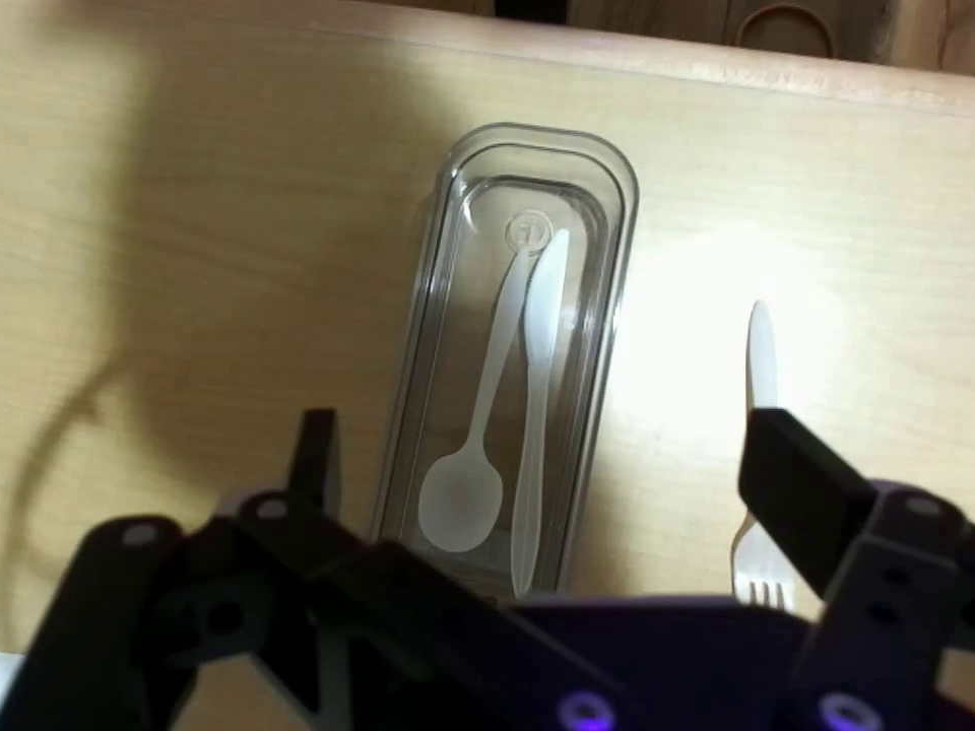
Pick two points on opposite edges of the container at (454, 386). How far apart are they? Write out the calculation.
Actual span ≈ 9.4 cm
Edges: (407, 341), (607, 377)
Span in pixels = sqrt((607 - 407)^2 + (377 - 341)^2) = 203 px
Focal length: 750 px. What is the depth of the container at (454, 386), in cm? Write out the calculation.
Distance from the camera = focal length * actual span / span in pixels = 750 * 9.4 / 203 = 34.7 cm
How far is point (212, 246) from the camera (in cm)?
37.6
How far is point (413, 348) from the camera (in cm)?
35.5
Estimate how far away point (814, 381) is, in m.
0.332
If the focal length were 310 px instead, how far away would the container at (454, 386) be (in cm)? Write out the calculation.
Distance from the camera = focal length * actual span / span in pixels = 310 * 9.4 / 203 = 14.4 cm
